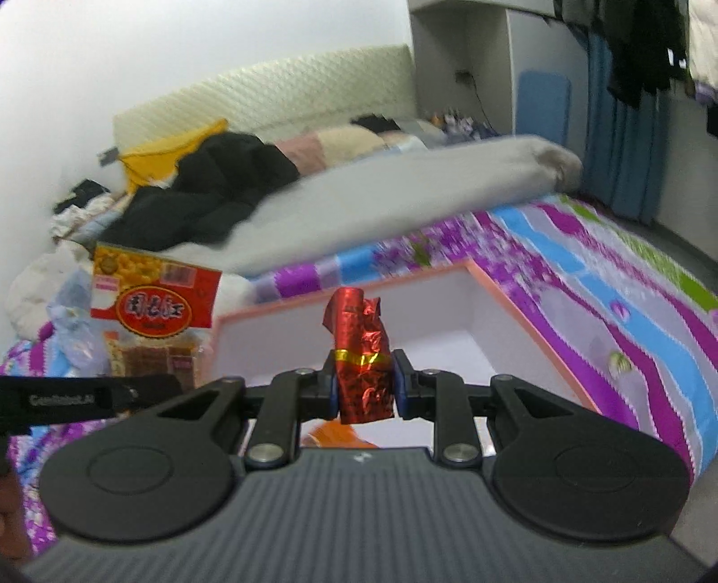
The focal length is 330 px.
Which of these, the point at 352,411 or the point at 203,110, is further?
the point at 203,110

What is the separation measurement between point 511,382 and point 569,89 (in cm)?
173.8

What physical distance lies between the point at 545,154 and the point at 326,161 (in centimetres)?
73.3

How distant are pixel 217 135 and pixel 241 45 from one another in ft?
3.608

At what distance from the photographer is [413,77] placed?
69.59 inches

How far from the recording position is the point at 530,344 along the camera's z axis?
1.008 ft

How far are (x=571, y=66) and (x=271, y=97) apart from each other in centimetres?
187.3

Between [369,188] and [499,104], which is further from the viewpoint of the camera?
[499,104]

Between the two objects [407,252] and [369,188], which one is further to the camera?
[369,188]

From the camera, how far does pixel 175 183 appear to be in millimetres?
860

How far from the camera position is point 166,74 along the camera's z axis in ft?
4.667

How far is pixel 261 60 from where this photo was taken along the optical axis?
155.4 centimetres

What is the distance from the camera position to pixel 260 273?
61.0 cm

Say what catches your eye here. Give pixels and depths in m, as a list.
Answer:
- purple patterned bedspread (605, 278): 0.508 m
- red foil snack packet (361, 358): 0.116 m
- orange packet (336, 437): 0.322 m

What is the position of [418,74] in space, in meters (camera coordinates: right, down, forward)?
(0.335, -1.256, 1.766)

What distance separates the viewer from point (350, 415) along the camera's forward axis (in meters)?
0.110

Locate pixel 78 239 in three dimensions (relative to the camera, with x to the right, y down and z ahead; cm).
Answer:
(-98.3, -13.1, 82.6)

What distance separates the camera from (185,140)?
150.5cm
